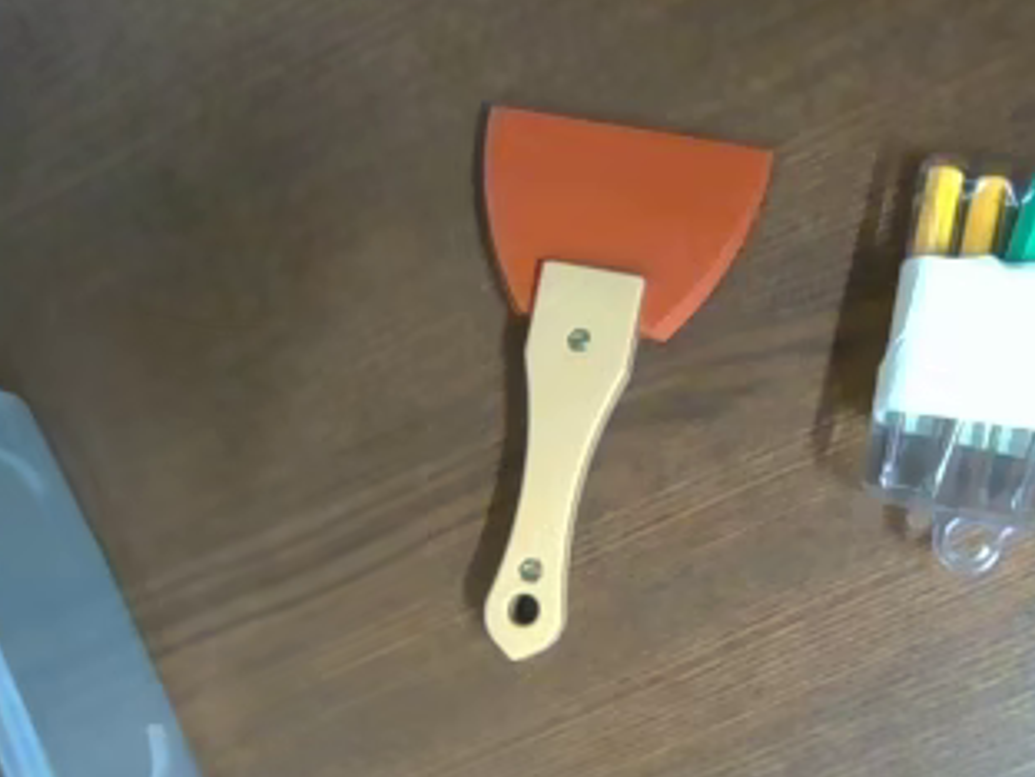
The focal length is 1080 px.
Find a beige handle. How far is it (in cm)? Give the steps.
Pixel: (585, 313)
Edges: (524, 654), (594, 268)
Size in the image = √((594 - 524)² + (654 - 268)²) = 392 px
Actual size ≈ 12.7 cm
Depth = focal length · actual size / size in the image = 1080 · 12.7 / 392 = 35.0 cm
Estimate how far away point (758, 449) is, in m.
0.359
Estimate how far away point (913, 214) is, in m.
0.356
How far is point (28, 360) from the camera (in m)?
0.394
